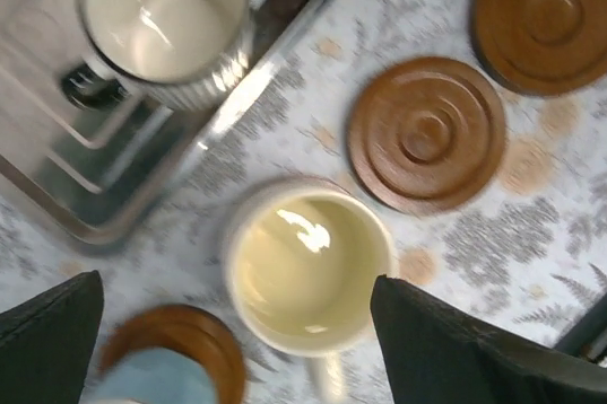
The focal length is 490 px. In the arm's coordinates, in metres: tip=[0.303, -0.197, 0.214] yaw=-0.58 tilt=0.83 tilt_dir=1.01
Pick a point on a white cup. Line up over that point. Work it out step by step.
White cup: pixel (306, 246)
Where the gripper would land: (244, 256)
Error right in the picture ≈ 0.043 m
Error up in the picture ≈ -0.002 m
Picture right, in the arm's axes = (cos(yaw), sin(yaw)) = (cos(-0.58), sin(-0.58)) = (0.836, -0.548)
Picture up, in the arm's axes = (-sin(yaw), cos(yaw)) = (0.548, 0.836)
Move = error right × picture right + error up × picture up = 0.043 × (0.836, -0.548) + (-0.002) × (0.548, 0.836) = (0.035, -0.025) m
Target = tip + move = (0.303, -0.197) + (0.035, -0.025) = (0.338, -0.222) m
Distance to move = √(0.035² + (-0.025)²) = 0.043 m
Lined up before the move (within 0.02 m)? 0.043 ≥ 0.02, so no
